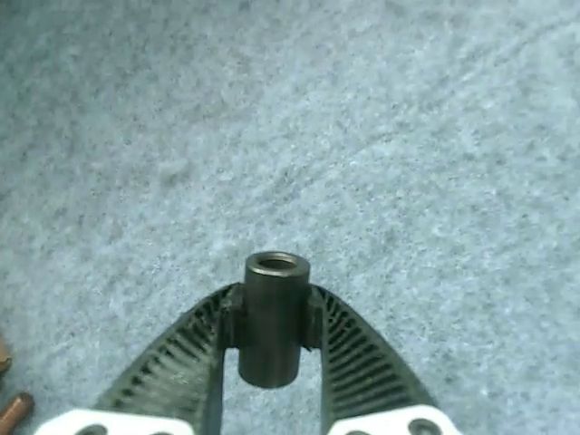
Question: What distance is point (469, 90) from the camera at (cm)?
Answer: 16.9 centimetres.

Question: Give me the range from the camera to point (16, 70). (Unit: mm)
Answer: 234 millimetres.

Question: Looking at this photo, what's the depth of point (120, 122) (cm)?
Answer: 20.7 centimetres.

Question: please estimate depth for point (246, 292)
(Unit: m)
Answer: 0.113 metres.

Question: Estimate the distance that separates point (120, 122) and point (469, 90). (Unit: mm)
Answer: 166 millimetres.

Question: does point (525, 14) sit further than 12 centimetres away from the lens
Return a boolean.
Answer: True

